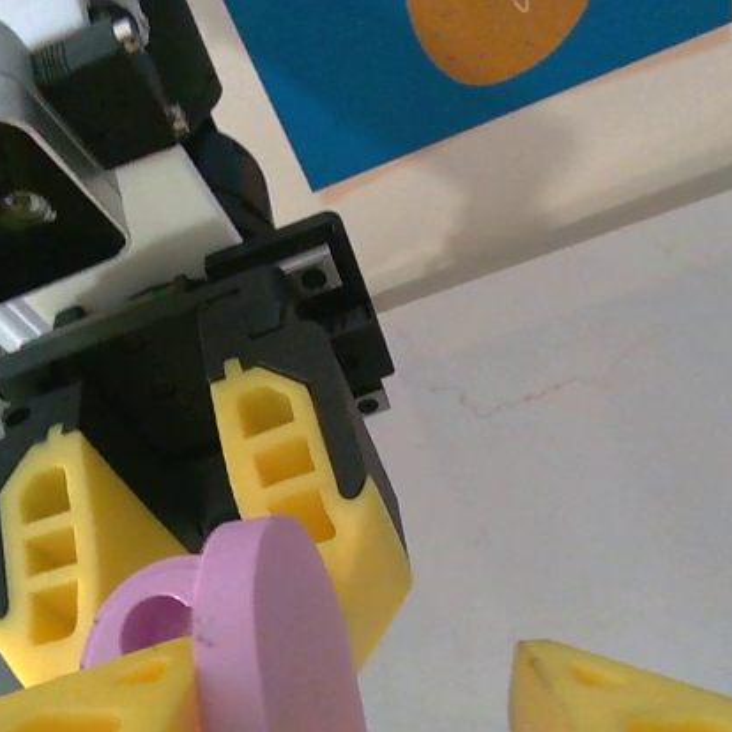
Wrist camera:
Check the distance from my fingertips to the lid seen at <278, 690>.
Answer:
1.7 centimetres
